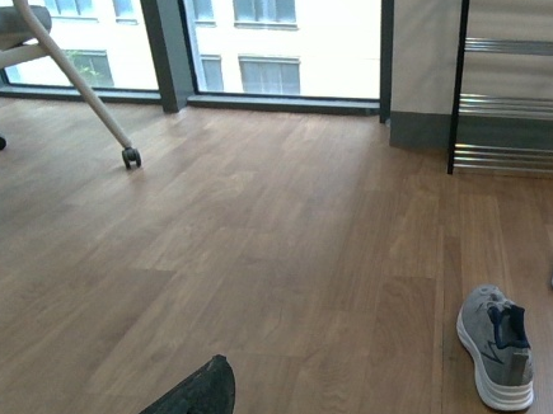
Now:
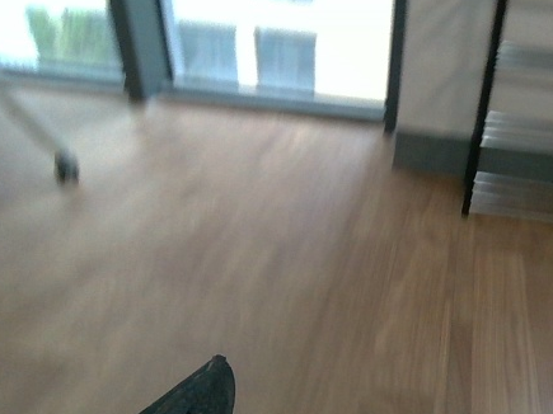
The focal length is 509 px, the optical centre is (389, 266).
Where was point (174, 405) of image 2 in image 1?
on the gripper
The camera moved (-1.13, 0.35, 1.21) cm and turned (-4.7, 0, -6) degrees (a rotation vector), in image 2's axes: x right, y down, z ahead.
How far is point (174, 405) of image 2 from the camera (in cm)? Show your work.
Same point in image 1: it moves with the camera, so can't triangulate
Depth: about 8.1 cm
